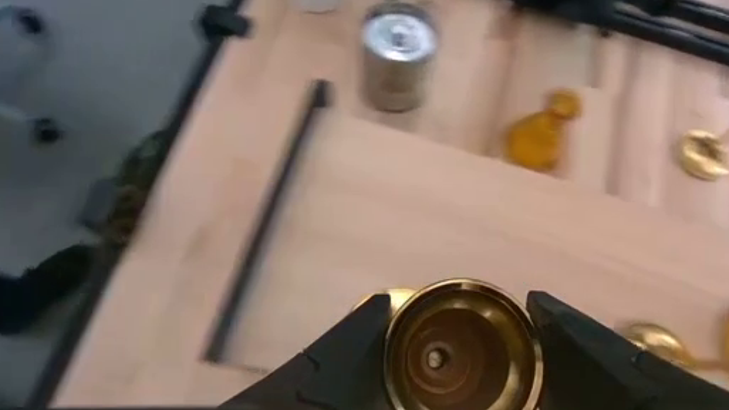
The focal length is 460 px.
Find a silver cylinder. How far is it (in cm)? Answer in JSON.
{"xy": [400, 33], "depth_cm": 46.4}
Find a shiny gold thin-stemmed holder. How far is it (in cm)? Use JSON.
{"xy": [702, 145], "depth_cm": 56.2}
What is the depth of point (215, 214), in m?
0.470
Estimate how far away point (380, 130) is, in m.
0.358
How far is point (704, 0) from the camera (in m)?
0.648
